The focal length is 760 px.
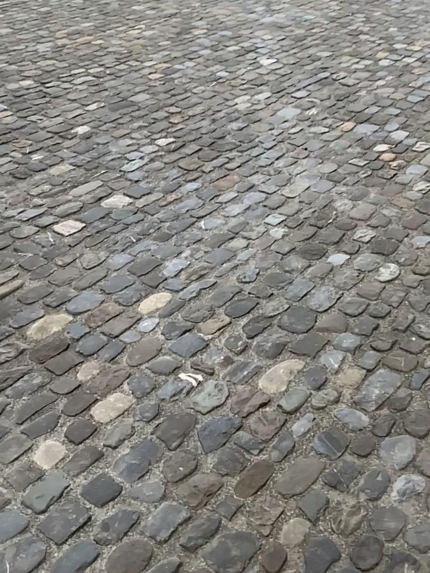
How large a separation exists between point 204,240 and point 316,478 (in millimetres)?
1202

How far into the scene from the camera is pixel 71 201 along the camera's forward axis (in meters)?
3.18

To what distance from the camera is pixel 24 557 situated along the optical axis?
5.76 ft

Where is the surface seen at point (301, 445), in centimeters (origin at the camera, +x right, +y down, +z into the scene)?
(23, 41, 202)

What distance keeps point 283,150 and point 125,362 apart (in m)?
1.65

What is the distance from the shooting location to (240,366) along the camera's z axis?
229 cm

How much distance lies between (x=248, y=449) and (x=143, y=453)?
0.88 feet

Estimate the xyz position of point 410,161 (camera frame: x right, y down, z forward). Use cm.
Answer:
(90, -58, 346)

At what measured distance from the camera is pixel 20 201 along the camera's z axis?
10.5 feet

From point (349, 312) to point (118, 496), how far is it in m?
0.99

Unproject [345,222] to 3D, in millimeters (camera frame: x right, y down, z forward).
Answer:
(514, -252, 2993)

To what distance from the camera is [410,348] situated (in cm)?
234

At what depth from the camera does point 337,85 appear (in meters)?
4.34

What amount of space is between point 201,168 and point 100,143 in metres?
0.57

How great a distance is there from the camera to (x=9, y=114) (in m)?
4.01

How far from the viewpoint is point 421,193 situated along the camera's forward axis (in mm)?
3194

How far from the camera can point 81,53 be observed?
16.0 feet
